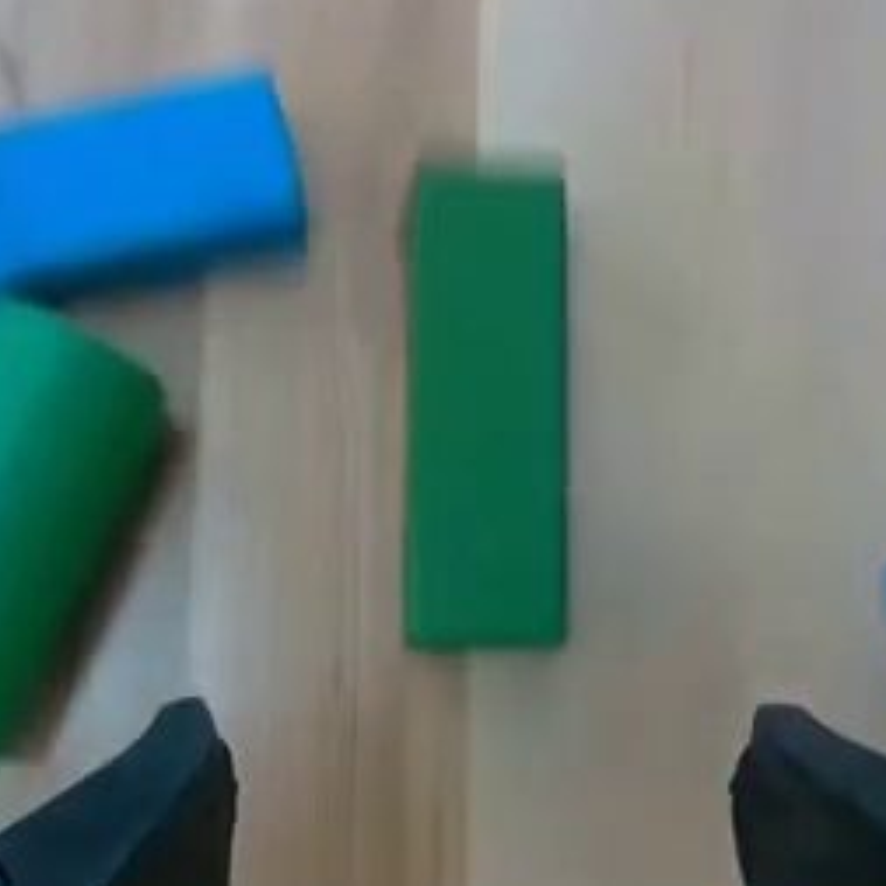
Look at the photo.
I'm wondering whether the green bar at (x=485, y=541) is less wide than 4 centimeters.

Yes.

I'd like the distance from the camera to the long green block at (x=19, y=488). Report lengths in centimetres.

15.2 centimeters.

